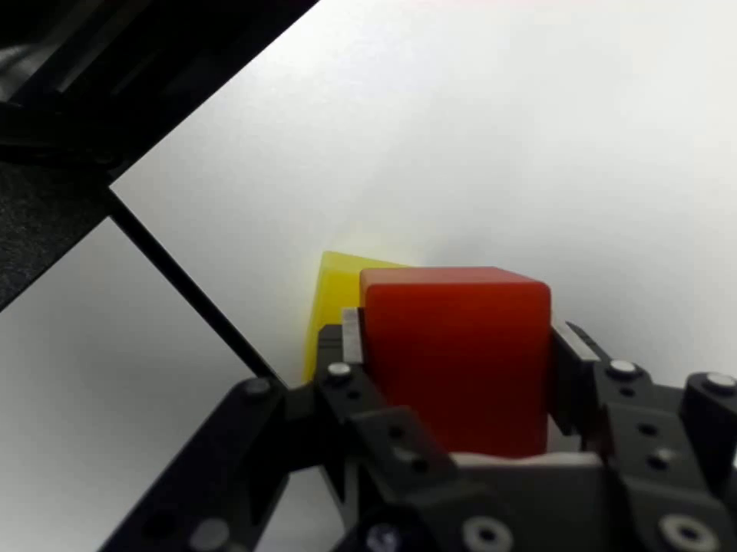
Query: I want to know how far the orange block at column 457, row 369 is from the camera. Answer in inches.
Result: approx. 5.9 inches
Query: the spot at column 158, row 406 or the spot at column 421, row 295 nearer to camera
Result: the spot at column 421, row 295
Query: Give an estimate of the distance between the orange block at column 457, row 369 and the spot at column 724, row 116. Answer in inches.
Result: approx. 8.0 inches
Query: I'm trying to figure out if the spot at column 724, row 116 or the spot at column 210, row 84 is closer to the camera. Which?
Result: the spot at column 724, row 116
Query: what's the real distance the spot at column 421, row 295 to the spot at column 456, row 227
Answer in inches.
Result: approx. 4.6 inches
